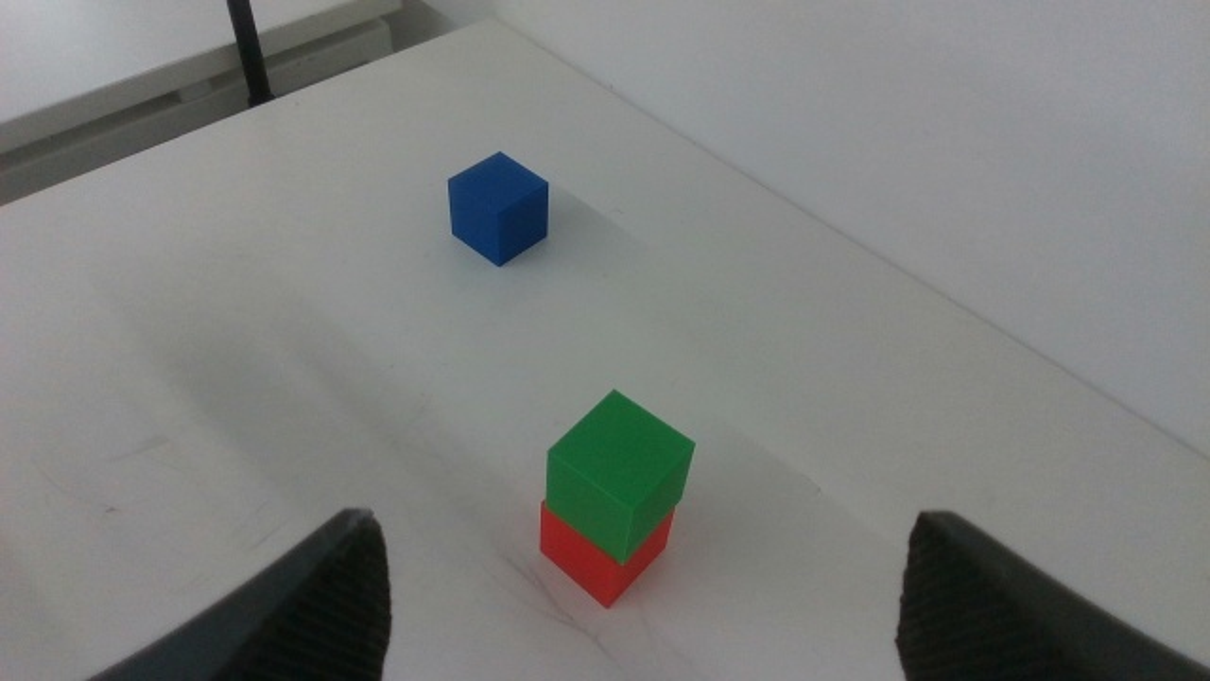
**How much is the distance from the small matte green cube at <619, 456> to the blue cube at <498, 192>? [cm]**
26.4 centimetres

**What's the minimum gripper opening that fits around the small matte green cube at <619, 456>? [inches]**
2.5 inches

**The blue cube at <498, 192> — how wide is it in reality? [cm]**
7.7 centimetres

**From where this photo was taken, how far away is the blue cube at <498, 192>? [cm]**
58.4 centimetres

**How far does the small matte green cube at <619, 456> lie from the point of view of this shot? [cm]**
38.4 centimetres

